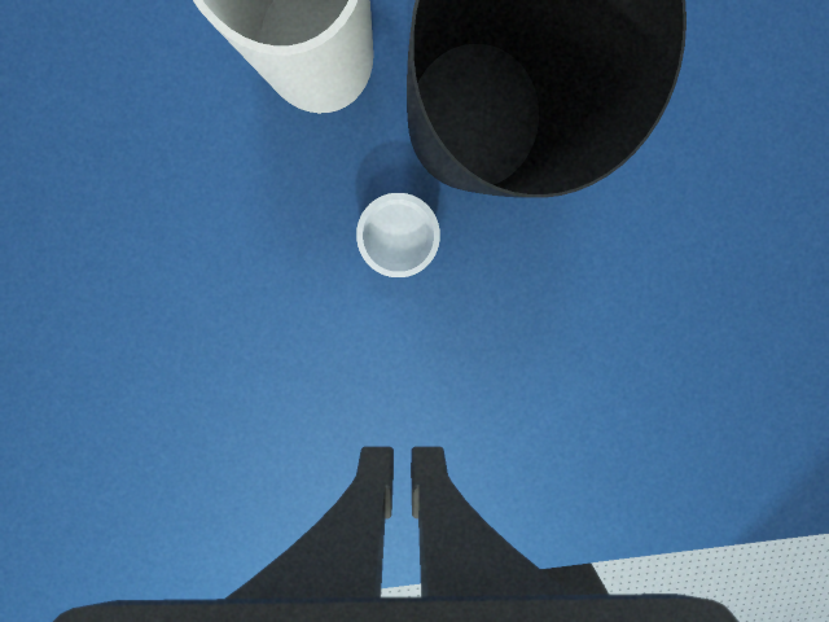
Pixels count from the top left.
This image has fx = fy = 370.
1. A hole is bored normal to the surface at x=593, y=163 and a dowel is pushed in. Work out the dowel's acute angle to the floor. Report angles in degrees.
2 degrees
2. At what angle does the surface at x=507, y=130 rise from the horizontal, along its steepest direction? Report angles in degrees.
0 degrees
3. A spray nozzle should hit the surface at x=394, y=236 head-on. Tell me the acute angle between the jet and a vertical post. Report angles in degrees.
0 degrees
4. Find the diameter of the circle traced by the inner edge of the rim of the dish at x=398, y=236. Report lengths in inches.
2 inches
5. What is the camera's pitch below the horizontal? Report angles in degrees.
73 degrees
